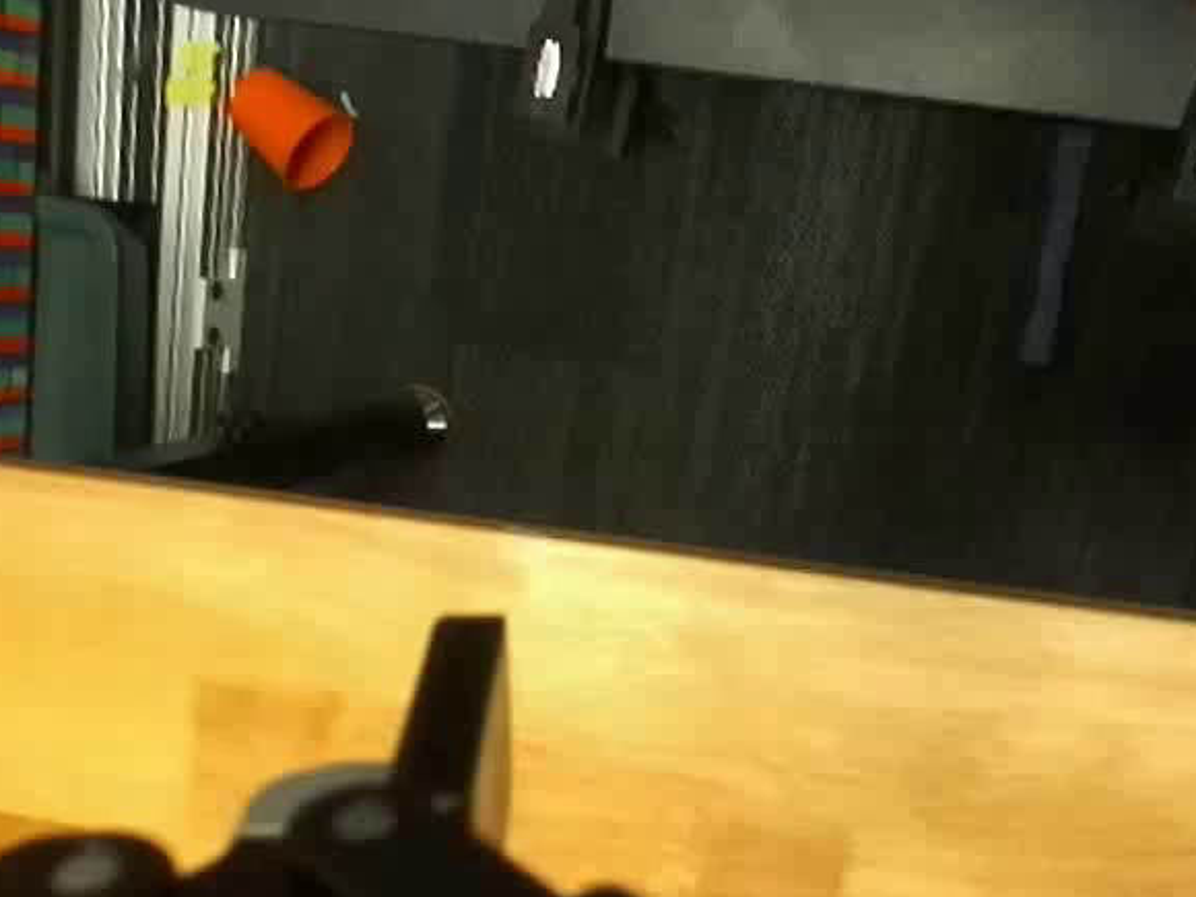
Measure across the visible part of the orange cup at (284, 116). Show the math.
Physical size ≈ 11.3 cm
Opposite edges: (243, 75), (340, 172)
Size in the image = sqrt((340 - 243)^2 + (172 - 75)^2) = 137 px
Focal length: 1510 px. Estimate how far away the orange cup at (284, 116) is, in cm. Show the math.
Distance = focal length * physical size / size in the image = 1510 * 11.3 / 137 = 124.5 cm
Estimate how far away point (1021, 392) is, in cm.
125.2
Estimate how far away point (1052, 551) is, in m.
1.273
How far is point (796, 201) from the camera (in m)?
1.262
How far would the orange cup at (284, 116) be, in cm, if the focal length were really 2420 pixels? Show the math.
Distance = focal length * physical size / size in the image = 2420 * 11.3 / 137 = 199.6 cm
